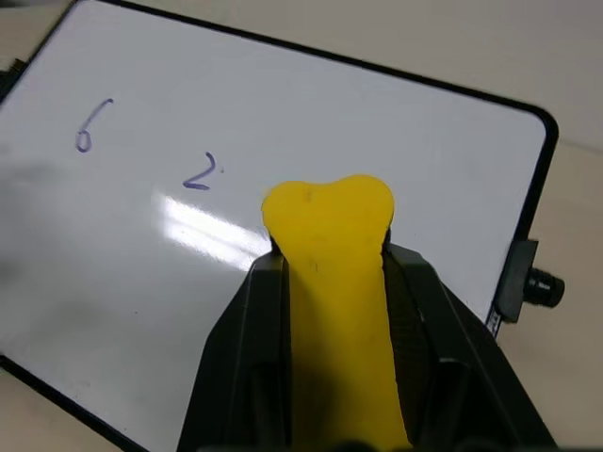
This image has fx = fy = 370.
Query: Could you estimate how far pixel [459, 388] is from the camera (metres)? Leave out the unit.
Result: 0.062
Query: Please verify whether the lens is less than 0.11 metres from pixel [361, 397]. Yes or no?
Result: Yes.
